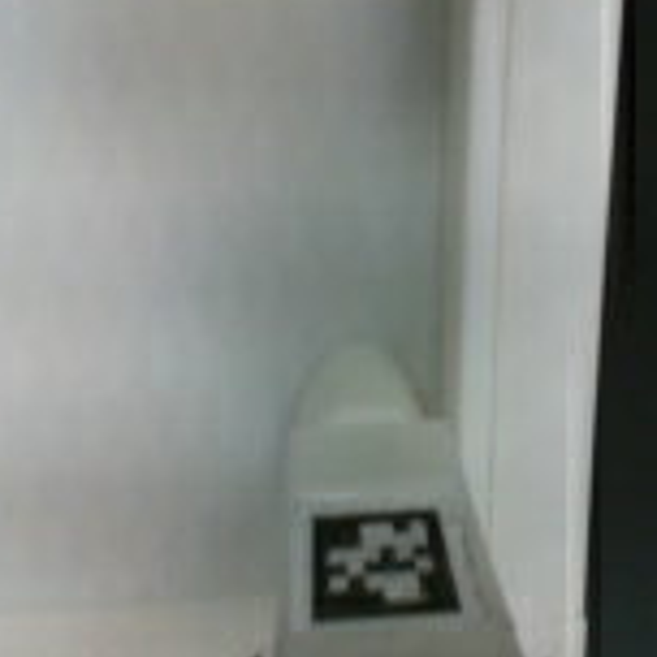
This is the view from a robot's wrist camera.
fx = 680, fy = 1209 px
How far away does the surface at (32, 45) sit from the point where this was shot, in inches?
About 5.8 inches
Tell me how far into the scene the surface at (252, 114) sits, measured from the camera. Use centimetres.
About 15.1 centimetres
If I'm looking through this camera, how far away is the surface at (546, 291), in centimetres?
About 13.1 centimetres
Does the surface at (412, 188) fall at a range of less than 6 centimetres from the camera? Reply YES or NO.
NO
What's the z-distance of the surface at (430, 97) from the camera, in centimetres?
About 15.0 centimetres
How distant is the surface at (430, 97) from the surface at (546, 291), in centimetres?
About 3.7 centimetres
